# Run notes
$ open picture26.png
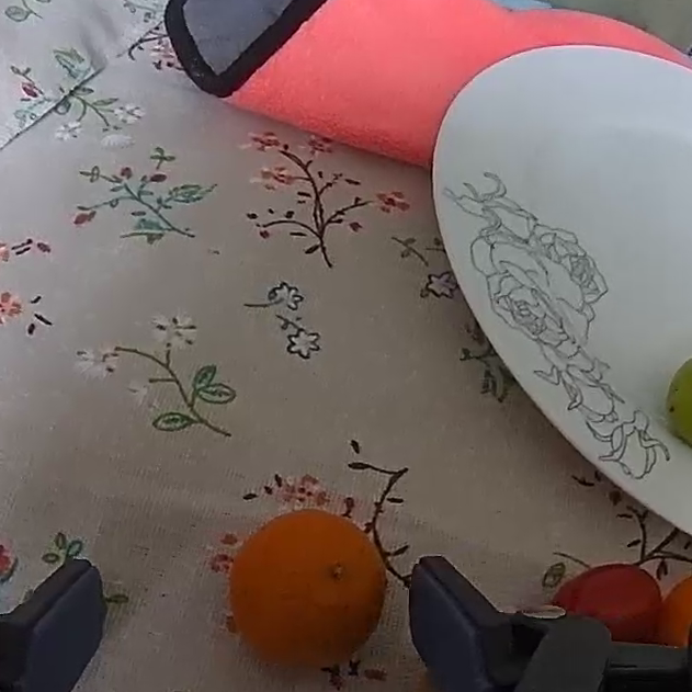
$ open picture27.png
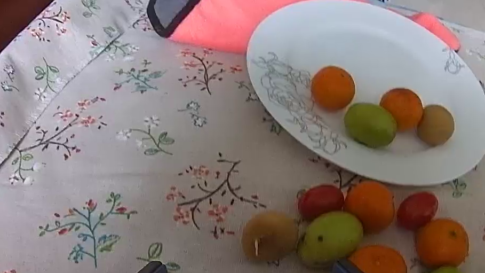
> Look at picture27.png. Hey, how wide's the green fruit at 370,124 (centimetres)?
3.6 centimeters
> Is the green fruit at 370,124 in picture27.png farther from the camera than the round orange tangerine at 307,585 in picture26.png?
yes
